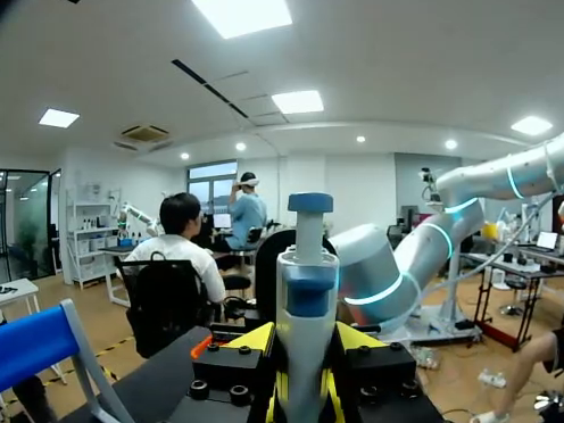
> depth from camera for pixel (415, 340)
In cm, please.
About 157.4 centimetres.
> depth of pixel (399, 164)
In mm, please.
About 4826 millimetres.
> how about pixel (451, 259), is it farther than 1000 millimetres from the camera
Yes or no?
Yes.
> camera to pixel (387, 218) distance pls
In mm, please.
About 4843 millimetres.
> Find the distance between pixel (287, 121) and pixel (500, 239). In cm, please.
About 400.1 centimetres.
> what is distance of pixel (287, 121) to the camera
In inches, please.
About 146.5 inches.
